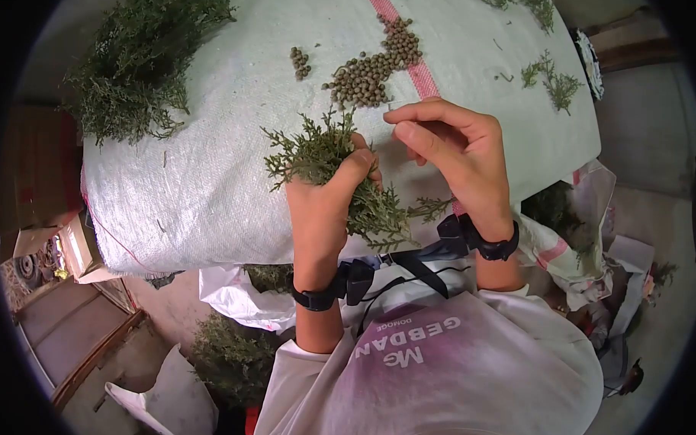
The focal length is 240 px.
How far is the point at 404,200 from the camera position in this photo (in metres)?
0.272

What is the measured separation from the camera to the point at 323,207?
0.186m

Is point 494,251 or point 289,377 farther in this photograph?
point 289,377

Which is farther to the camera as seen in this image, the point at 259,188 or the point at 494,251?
the point at 259,188

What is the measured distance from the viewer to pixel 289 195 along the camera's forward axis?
209 mm

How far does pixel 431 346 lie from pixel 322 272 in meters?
0.156

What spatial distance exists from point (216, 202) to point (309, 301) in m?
0.162

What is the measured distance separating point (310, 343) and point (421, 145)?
29.6 centimetres

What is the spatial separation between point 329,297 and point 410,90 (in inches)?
10.41

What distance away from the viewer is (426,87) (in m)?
0.244

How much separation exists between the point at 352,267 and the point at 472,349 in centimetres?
17.1

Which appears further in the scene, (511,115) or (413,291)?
(413,291)

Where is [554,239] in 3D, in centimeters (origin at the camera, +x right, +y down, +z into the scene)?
(38.5, 4.6, 30.9)

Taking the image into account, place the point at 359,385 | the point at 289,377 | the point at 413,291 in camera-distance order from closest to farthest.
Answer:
the point at 359,385, the point at 289,377, the point at 413,291

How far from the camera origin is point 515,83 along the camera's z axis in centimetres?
24.5

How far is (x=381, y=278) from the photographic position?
0.370 meters

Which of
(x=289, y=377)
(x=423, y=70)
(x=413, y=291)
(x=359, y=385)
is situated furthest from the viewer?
(x=413, y=291)

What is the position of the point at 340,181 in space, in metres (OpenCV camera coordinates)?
(-0.005, -0.027, 0.174)

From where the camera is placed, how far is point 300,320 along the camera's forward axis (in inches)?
11.48

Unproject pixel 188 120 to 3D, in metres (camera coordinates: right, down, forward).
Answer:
(-0.210, -0.124, 0.235)

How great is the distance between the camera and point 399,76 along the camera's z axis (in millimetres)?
242

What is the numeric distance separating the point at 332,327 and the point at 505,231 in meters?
0.259

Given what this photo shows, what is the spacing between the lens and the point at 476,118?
0.522 ft
